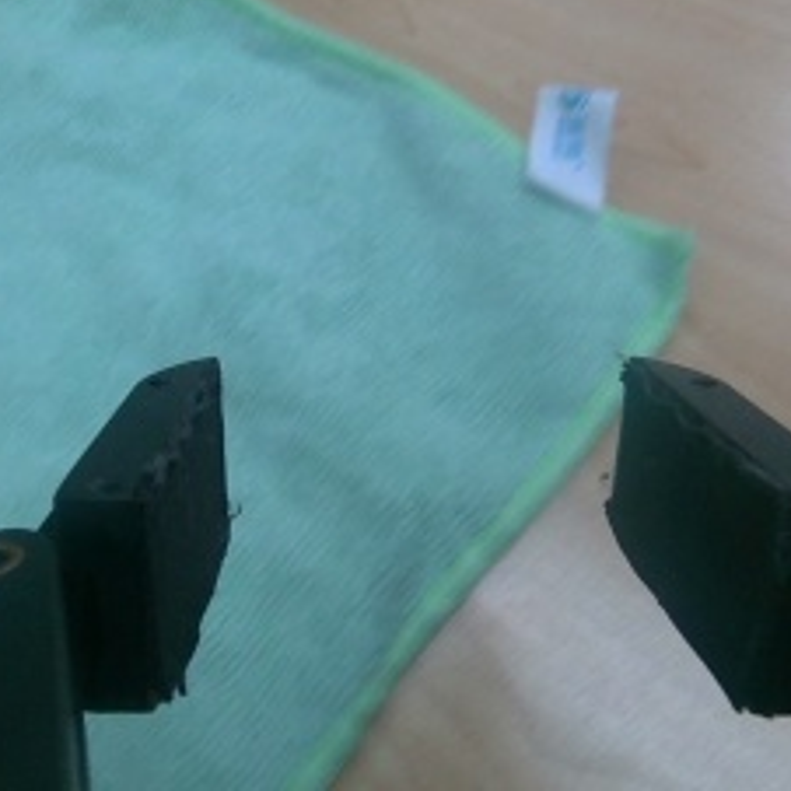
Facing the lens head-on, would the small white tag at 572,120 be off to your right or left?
left
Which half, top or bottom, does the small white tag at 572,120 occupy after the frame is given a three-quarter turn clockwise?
top
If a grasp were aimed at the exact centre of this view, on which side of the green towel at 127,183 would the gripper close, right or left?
right
